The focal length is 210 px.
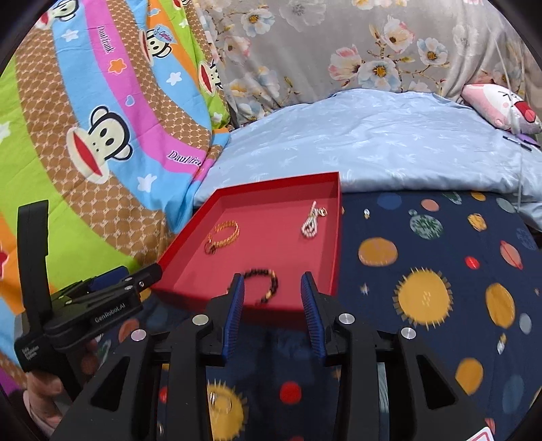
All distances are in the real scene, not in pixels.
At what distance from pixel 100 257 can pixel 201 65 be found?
900 millimetres

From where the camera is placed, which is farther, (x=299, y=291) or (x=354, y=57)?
(x=354, y=57)

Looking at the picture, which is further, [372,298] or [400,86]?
[400,86]

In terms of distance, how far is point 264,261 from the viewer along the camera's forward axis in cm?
28.2

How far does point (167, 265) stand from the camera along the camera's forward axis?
28.4 centimetres

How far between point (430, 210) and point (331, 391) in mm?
279

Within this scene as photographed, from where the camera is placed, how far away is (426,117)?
1.706 ft

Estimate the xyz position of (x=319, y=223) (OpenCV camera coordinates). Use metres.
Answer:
(0.070, -0.007, 0.308)

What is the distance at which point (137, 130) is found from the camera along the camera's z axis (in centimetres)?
46.2

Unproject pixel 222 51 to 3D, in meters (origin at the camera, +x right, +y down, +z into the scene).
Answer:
(-0.258, -0.916, 0.780)

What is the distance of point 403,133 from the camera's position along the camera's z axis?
431 mm

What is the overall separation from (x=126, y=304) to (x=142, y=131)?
1.876 feet

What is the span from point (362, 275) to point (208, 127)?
26.92 inches

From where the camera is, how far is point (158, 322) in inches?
9.50

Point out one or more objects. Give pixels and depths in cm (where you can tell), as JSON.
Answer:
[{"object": "dark navy sheet", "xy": [423, 257], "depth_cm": 20.0}, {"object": "pale blue quilt", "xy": [372, 146], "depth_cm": 40.1}, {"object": "dark beaded bracelet", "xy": [266, 281]}, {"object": "gold bracelet", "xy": [223, 232]}, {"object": "shallow red tray", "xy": [333, 237]}, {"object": "bright monkey-print blanket", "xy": [101, 135]}]

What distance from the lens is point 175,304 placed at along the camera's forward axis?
248mm

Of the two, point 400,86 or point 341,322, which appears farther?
point 400,86

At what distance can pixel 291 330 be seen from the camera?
0.624 feet
